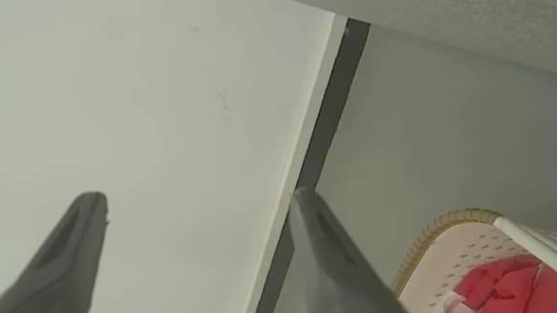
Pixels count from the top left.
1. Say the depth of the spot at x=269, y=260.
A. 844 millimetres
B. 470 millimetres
A.
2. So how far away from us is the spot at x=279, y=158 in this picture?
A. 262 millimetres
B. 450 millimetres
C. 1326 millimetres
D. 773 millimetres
D.
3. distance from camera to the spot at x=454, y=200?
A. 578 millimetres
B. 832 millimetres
A.
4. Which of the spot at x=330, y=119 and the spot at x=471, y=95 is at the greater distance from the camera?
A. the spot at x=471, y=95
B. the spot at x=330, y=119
B.
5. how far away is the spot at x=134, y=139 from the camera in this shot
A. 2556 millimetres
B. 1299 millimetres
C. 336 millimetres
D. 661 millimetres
D.
